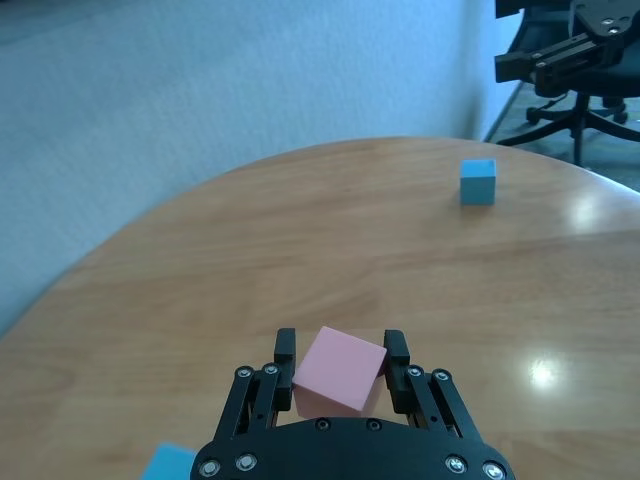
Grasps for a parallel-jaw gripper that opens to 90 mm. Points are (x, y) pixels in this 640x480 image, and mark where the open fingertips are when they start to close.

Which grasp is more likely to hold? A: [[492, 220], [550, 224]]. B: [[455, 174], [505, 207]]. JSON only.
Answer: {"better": "B", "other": "misses"}

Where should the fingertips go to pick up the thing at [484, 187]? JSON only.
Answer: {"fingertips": [[448, 190], [507, 188]]}

